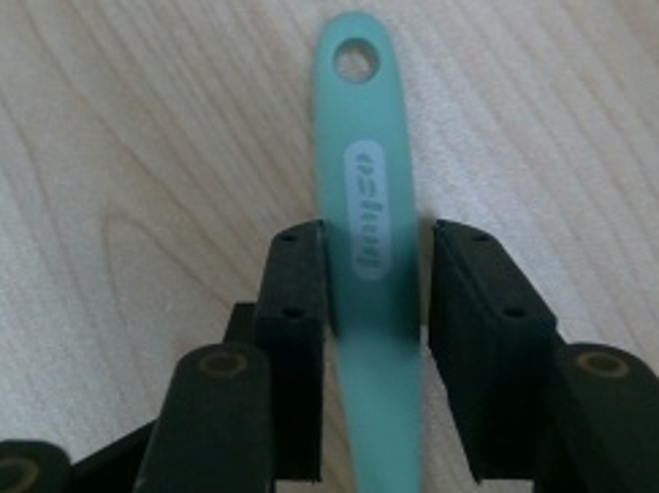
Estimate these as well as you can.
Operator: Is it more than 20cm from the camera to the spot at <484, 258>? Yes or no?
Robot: No.
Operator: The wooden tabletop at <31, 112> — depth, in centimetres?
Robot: 11
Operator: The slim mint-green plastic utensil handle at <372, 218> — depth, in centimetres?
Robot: 9
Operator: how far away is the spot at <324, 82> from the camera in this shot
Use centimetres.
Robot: 11
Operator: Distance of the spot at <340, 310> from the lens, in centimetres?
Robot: 9
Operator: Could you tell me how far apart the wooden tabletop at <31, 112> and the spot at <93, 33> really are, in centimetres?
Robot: 2
